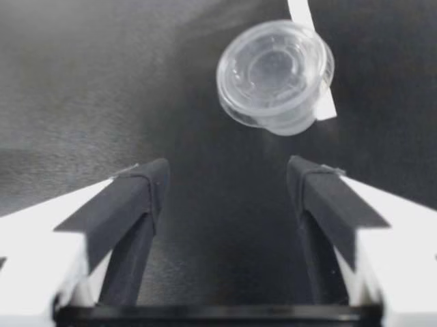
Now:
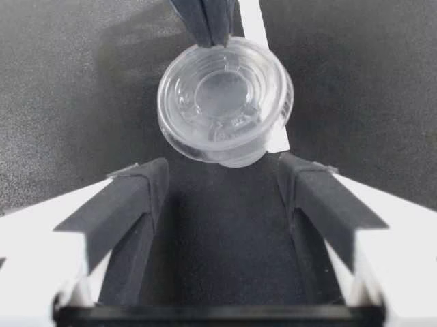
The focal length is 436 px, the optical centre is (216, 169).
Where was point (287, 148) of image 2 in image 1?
[335, 115]
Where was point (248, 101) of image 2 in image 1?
[293, 73]
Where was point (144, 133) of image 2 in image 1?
[207, 113]
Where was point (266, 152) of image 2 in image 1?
[316, 120]
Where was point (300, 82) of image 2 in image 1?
[344, 57]
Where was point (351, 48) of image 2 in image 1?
[390, 22]
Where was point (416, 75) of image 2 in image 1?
out of view
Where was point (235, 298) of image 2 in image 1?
[291, 245]
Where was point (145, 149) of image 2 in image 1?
[208, 126]
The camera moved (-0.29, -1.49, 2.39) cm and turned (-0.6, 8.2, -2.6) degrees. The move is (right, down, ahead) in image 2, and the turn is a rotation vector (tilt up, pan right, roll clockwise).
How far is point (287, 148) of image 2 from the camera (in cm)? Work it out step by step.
In image 1: (335, 115)
Lens distortion: small
Corrected for the turn = (335, 115) rotated by (0.6, -8.2, 2.6) degrees = (273, 116)
Parallax in y = 116 − 148 = -32 px
Pixels from centre = 116 − 169 = -53 px
Depth = (focal length × move down − pixels from centre × move ahead) / parallax = (436 × (-1.49) − (-53) × 2.39) / (-32) = (-649.64 − (-126.67)) / (-32) = -522.97 / (-32) = 16.3 cm
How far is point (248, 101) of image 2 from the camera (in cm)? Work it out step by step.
In image 1: (293, 73)
Lens distortion: small
Corrected for the turn = (293, 73) rotated by (0.6, -8.2, 2.6) degrees = (234, 72)
Parallax in y = 72 − 101 = -29 px
Pixels from centre = 72 − 169 = -97 px
Depth = (focal length × move down − pixels from centre × move ahead) / parallax = (436 × (-1.49) − (-97) × 2.39) / (-29) = (-649.64 − (-231.83)) / (-29) = -417.81 / (-29) = 14.4 cm
